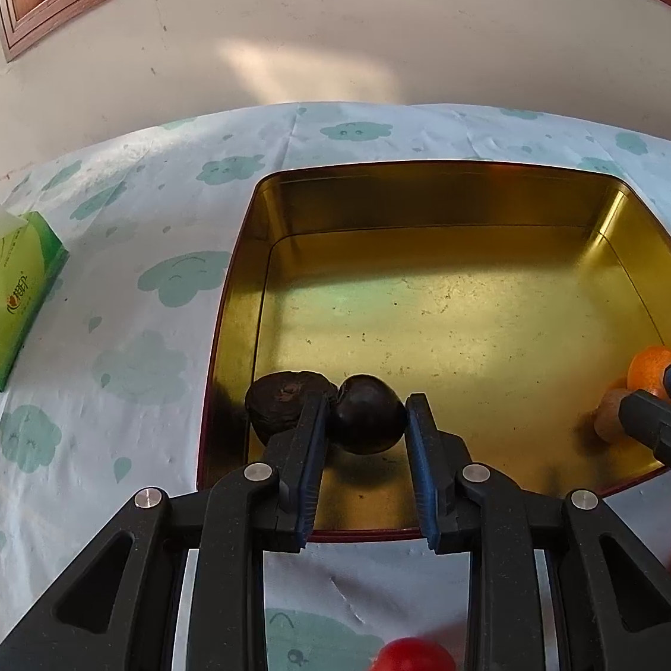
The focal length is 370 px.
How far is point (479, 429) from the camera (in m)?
0.150
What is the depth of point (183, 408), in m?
0.159
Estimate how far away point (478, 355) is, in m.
0.173
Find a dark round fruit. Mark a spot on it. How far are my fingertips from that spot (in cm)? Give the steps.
Where the fingertips would meet: at (363, 402), depth ≈ 13.1 cm
Dark round fruit: at (369, 423), depth ≈ 11.0 cm
Forward = object depth - fingertip depth = 11.0 - 13.1 = -2.1 cm
Right of the fingertips ≈ 0.2 cm
Down from the fingertips ≈ 0.1 cm
Total distance = sqrt(forward^2 + right^2 + down^2) = sqrt((-2.1)^2 + 0.2^2 + 0.1^2) = 2.1 cm
